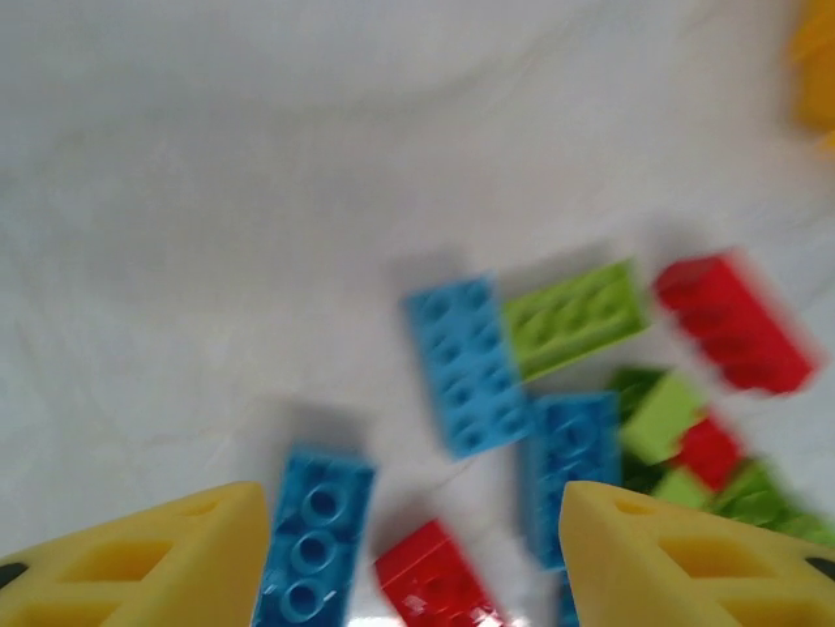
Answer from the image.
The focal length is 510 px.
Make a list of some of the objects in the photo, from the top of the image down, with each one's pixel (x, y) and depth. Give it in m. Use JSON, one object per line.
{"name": "red toy brick", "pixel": [735, 321], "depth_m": 0.202}
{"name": "green toy brick", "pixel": [551, 328], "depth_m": 0.204}
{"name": "blue toy brick", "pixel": [471, 374], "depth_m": 0.189}
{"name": "green toy brick", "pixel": [656, 409], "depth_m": 0.191}
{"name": "blue toy brick", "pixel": [573, 436], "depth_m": 0.194}
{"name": "red toy brick", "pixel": [709, 450], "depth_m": 0.207}
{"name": "green toy brick", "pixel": [637, 476], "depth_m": 0.195}
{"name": "green toy brick", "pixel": [753, 497], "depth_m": 0.211}
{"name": "blue toy brick", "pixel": [318, 524], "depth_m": 0.170}
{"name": "red toy brick", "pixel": [428, 580], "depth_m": 0.178}

